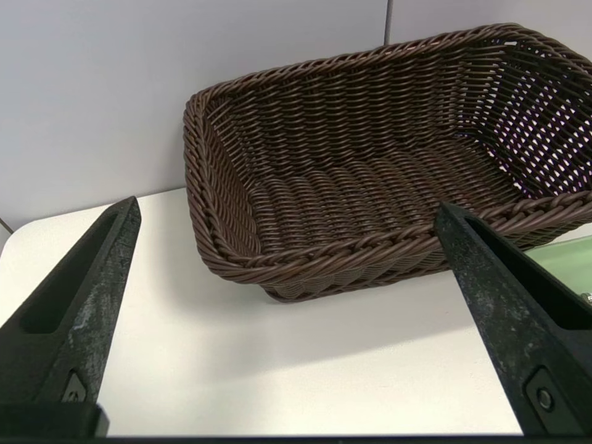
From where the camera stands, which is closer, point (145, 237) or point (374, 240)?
point (374, 240)

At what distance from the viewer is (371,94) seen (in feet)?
1.175

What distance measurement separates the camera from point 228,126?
344 millimetres

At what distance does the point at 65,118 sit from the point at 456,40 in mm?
341

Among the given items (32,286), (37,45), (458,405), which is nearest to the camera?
(458,405)

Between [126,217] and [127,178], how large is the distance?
317 mm

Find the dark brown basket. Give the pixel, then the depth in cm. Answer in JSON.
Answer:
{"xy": [356, 185], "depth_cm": 37.4}

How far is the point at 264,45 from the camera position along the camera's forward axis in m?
0.327

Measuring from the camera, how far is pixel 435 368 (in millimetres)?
277

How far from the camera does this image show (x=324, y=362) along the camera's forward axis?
28.4 centimetres

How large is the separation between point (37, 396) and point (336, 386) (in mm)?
240

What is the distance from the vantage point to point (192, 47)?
1.031ft

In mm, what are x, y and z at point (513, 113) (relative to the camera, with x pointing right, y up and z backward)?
(185, 93, -360)

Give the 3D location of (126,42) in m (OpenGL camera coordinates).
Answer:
(-0.133, 0.141, -0.299)

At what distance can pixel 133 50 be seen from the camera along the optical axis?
1.001 feet

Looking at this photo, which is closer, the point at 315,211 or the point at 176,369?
the point at 176,369

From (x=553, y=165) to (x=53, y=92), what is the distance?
40.7 centimetres

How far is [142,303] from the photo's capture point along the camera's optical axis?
0.327 m
